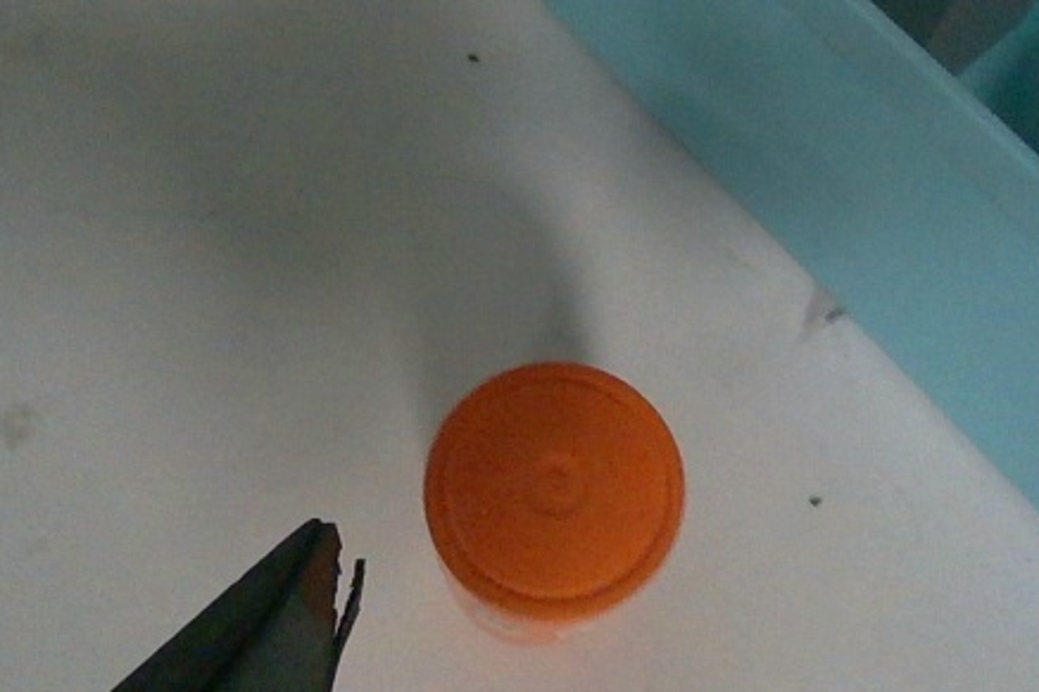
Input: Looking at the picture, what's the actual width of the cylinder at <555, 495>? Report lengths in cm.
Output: around 4.4 cm
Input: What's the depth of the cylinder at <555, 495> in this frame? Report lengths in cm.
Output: around 16.3 cm
